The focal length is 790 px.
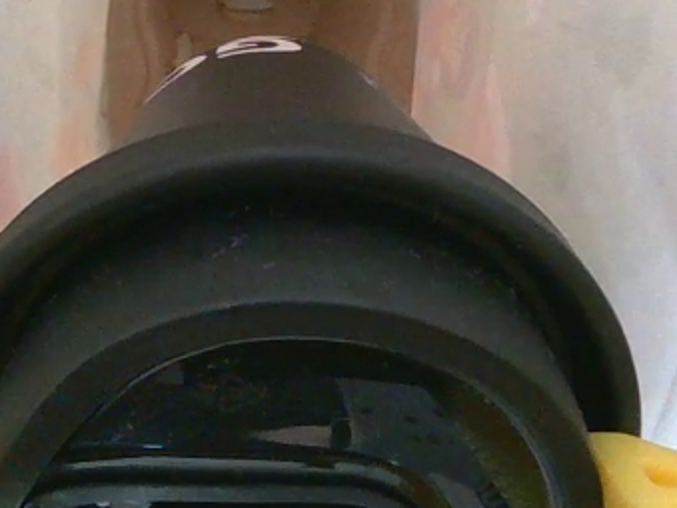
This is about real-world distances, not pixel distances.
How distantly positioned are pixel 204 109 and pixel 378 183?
0.037 metres

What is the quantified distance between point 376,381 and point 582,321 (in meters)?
0.029

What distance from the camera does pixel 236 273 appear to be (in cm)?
7.4

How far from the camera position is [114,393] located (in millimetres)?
73

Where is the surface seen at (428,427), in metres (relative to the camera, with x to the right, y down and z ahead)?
(0.009, 0.017, 0.081)

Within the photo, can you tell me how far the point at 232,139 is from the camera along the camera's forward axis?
81 mm

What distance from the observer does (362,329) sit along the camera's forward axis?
7.3cm

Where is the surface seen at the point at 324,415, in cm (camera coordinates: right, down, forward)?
(-0.2, 1.6, 7.9)

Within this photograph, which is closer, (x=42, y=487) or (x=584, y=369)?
(x=42, y=487)

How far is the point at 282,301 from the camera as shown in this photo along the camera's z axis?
2.78 inches

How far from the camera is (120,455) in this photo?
3.08 inches

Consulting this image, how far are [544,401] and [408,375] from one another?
0.043 ft

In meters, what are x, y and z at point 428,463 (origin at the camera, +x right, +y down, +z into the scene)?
(0.009, 0.021, 0.083)

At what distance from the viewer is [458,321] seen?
7.6cm

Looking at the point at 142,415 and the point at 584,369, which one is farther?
the point at 584,369

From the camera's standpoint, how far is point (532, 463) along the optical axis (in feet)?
0.273

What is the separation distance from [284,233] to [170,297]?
13mm

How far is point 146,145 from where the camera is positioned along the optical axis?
0.083m
